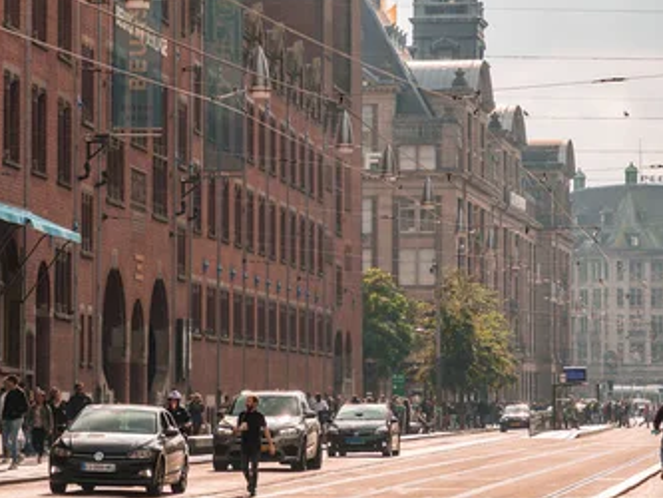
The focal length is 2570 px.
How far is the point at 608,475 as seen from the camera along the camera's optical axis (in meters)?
52.2

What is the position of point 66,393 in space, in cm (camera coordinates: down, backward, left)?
(370, -6582, 678)

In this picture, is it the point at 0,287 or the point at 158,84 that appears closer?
the point at 0,287

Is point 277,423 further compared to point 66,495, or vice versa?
point 277,423

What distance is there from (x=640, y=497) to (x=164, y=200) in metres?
38.6

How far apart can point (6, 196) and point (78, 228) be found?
727 cm

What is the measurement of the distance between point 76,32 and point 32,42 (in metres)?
4.70

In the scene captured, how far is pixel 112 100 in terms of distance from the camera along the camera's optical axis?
6877cm

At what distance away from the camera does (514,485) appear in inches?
1793

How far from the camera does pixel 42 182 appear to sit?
205ft

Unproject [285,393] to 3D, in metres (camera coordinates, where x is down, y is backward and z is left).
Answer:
(3.05, -54.34, 0.97)

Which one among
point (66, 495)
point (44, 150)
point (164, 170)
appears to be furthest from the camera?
point (164, 170)

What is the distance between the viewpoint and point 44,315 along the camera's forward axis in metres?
62.3

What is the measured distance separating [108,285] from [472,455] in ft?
36.0

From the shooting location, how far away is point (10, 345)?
2345 inches

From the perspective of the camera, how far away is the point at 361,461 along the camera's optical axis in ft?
204

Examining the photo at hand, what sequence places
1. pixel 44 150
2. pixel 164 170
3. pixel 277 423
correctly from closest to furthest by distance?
pixel 277 423
pixel 44 150
pixel 164 170

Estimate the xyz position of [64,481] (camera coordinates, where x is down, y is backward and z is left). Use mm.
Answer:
(3448, -38187, 3966)

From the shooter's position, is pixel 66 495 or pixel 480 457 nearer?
pixel 66 495

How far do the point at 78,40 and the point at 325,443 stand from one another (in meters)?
15.8

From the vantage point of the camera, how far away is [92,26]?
2649 inches

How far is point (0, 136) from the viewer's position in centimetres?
5836

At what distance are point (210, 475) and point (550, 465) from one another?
38.6ft
